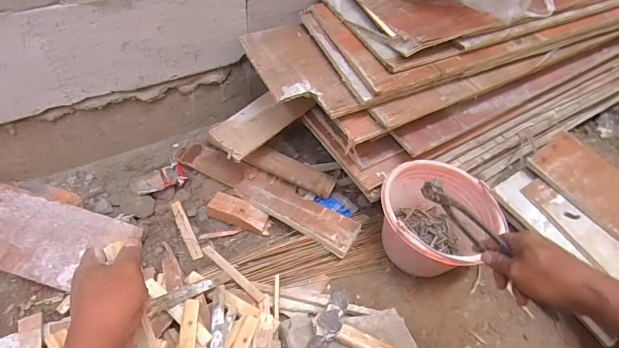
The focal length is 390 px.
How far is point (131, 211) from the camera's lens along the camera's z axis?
2.972 feet

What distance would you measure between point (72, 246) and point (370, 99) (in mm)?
676

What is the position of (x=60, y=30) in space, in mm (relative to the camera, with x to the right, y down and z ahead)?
(-460, -265, 718)

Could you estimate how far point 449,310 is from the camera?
841 millimetres

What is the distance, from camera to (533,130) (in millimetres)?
1133

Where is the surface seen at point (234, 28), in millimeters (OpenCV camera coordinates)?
(-175, -339, 908)

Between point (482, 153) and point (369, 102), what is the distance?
0.44 metres

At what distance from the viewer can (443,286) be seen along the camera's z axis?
0.87 meters

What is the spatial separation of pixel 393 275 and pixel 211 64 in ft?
2.17

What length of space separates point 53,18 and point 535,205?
101.9 centimetres

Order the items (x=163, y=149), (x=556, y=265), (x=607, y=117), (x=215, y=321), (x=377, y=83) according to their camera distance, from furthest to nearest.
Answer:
1. (x=607, y=117)
2. (x=163, y=149)
3. (x=377, y=83)
4. (x=215, y=321)
5. (x=556, y=265)

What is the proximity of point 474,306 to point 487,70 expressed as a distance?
0.55 metres

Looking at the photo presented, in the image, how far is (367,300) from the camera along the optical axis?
836 mm

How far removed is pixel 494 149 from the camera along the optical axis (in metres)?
1.06

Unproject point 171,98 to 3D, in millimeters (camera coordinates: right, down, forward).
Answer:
(-339, -185, 955)

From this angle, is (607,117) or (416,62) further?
(607,117)

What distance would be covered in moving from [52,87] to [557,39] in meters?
1.18

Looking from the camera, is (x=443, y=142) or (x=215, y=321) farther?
(x=443, y=142)

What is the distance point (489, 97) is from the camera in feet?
3.21

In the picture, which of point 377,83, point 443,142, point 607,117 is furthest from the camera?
point 607,117

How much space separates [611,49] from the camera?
1.20 meters

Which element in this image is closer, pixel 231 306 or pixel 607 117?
pixel 231 306

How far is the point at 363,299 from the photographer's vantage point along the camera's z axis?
83.7 cm
